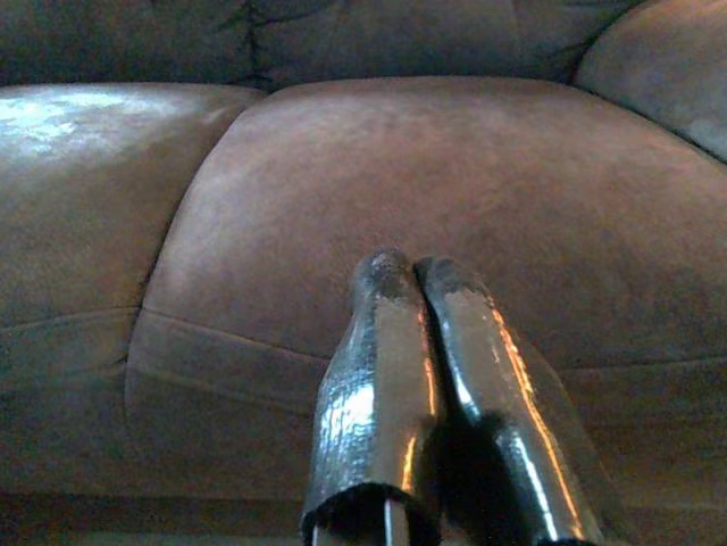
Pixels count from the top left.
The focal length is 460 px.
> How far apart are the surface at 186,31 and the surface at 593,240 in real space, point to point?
0.647 metres
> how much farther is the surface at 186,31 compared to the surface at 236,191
0.316 metres
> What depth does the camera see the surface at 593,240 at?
0.299 metres
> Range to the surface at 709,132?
0.422 metres
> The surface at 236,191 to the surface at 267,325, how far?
0.124 metres
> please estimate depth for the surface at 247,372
0.291 metres
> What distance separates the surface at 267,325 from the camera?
0.291 metres
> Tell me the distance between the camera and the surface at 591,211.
0.314 metres
